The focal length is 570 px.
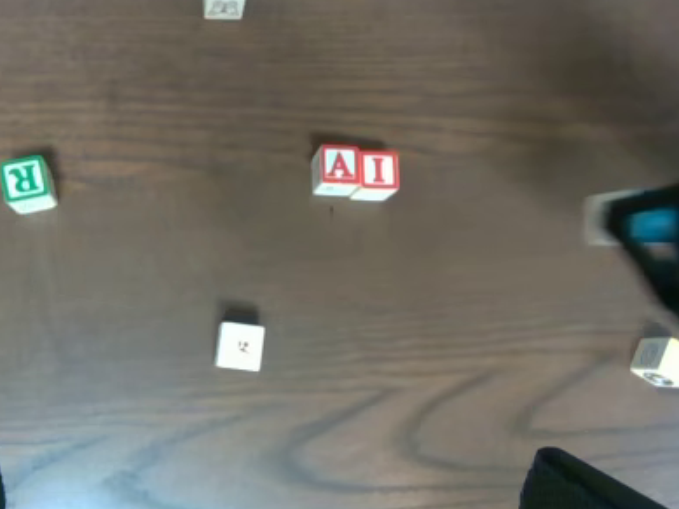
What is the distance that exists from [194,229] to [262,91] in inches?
4.97

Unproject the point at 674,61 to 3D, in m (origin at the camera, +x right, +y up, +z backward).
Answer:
(0.304, 0.177, -0.574)

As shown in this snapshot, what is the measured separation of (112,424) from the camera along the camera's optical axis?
37.8 centimetres

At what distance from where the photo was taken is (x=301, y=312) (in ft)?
1.415

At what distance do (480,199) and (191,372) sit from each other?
0.898ft

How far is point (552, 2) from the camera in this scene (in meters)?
0.549

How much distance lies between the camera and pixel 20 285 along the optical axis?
1.235ft

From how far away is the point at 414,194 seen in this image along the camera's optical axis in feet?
1.561

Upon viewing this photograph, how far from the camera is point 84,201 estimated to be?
0.400 meters

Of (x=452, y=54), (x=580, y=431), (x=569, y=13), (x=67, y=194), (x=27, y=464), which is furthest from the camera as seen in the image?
(x=569, y=13)

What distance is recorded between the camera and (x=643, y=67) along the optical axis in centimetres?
56.3

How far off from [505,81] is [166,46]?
0.950 ft

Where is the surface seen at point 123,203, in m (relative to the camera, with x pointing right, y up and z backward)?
(-0.162, 0.039, -0.408)

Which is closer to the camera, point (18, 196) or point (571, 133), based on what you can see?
point (18, 196)

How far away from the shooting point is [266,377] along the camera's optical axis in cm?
41.5

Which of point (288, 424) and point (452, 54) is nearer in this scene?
point (288, 424)

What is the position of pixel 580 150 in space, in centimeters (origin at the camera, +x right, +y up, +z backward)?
(20.5, 8.9, -52.8)

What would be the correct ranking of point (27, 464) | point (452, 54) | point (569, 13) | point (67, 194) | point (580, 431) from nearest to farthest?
point (27, 464) < point (67, 194) < point (580, 431) < point (452, 54) < point (569, 13)

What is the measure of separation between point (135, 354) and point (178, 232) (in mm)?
96

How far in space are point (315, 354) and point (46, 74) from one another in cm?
29.6

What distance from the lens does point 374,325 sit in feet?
1.463

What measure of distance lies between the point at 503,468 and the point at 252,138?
32.3 cm

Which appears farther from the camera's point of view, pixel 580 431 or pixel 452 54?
pixel 452 54
